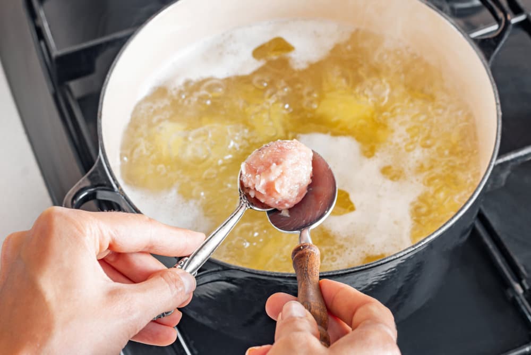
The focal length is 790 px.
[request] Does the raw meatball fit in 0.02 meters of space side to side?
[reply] No
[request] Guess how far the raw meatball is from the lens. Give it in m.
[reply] 0.400 meters
